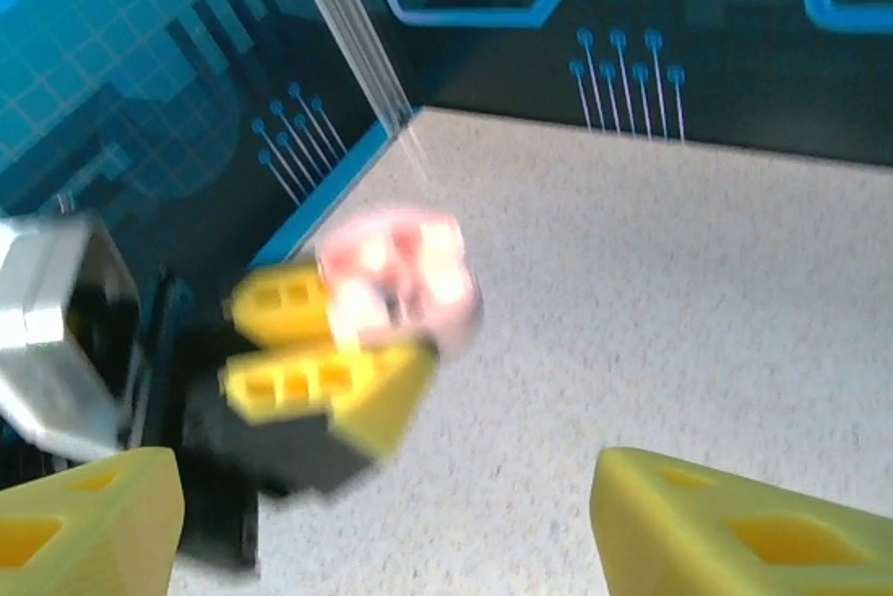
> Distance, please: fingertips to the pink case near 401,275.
About 11.2 cm straight-line.
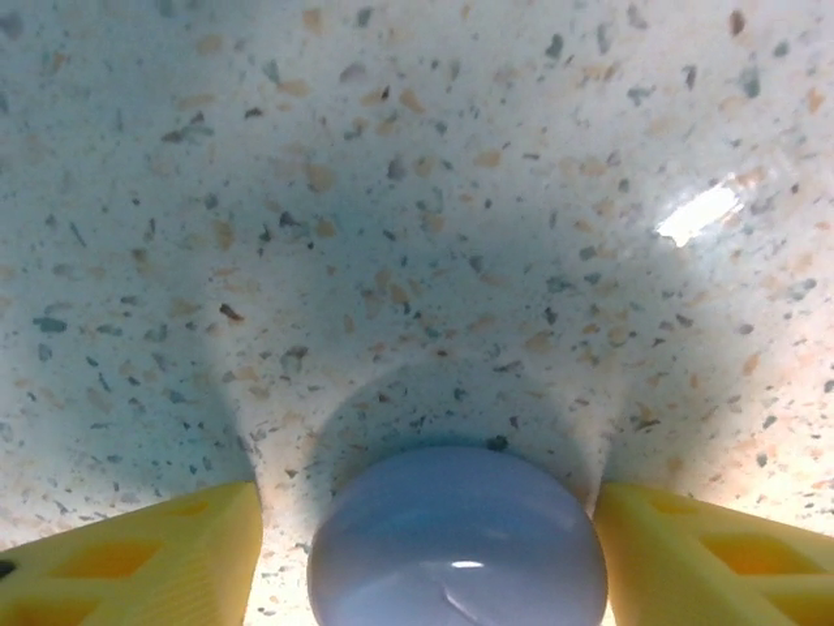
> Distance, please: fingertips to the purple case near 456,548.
About 2.2 cm straight-line.
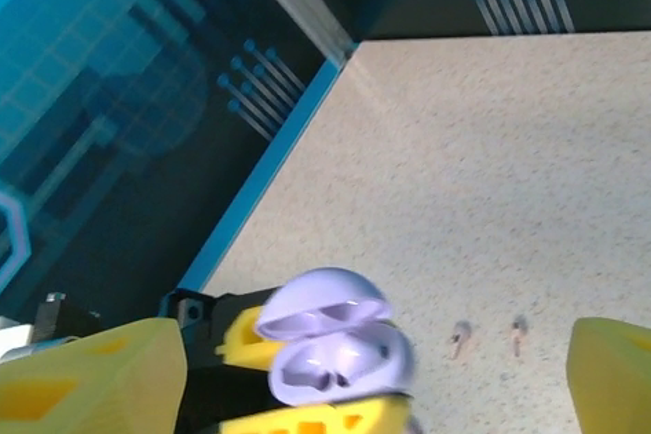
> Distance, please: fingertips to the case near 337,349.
About 8.9 cm straight-line.
